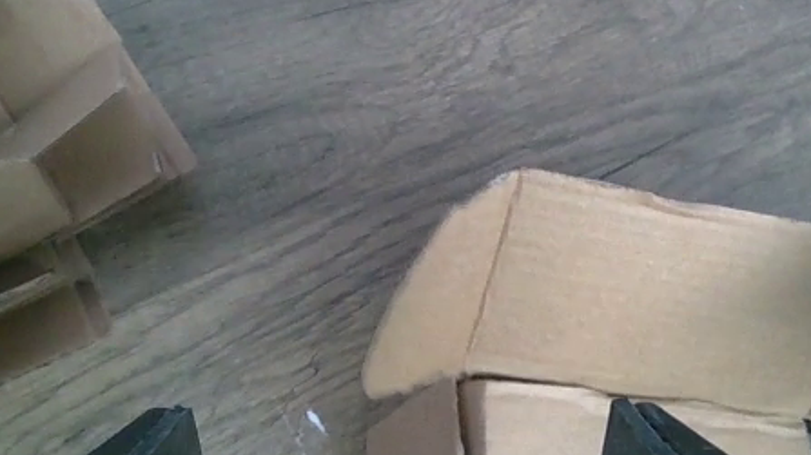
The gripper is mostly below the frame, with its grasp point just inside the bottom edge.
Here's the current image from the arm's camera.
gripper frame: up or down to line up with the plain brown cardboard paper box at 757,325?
down
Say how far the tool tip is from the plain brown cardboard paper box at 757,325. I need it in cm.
13.5
